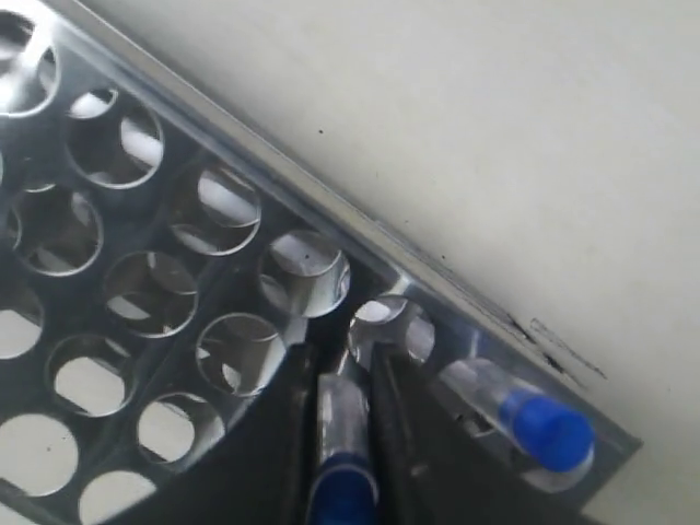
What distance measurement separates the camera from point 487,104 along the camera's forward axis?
0.664 ft

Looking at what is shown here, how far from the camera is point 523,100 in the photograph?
0.665 ft

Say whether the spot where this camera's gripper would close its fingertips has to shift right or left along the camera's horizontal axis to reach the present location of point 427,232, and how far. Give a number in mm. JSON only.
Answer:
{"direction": "right", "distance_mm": 31}

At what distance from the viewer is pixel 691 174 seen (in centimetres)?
21.2

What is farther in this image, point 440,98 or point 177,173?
point 440,98

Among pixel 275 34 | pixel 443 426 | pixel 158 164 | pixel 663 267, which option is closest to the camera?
pixel 443 426

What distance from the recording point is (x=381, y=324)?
12.8 cm

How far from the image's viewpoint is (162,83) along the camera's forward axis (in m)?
0.115

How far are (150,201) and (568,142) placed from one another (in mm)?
157

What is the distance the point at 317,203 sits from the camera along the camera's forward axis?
4.71 inches

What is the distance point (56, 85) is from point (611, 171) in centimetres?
18.9

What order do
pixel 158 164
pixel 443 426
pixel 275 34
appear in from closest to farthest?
pixel 443 426 < pixel 158 164 < pixel 275 34

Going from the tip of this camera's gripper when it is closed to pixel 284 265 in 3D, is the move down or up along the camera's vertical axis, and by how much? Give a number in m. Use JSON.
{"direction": "up", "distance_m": 0.026}

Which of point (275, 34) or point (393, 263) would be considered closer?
point (393, 263)

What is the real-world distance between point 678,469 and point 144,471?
225 millimetres

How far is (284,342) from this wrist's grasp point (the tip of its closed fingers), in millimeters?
18

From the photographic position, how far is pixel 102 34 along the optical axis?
11.5 cm

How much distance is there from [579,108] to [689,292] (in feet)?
0.294

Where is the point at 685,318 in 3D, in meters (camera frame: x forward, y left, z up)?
(0.224, -0.138, -0.033)

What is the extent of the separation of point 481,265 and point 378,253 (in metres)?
0.103

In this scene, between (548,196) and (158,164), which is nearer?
(158,164)

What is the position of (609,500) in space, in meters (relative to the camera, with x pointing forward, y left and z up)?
(0.238, -0.114, -0.114)

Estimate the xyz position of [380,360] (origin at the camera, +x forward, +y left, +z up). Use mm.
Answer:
(106, -6, -24)

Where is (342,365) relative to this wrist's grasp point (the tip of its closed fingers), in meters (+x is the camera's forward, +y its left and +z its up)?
(0.009, 0.001, 0.002)

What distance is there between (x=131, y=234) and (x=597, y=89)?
0.173 metres

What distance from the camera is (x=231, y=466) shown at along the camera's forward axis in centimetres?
7.1

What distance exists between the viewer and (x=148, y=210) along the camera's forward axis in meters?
0.120
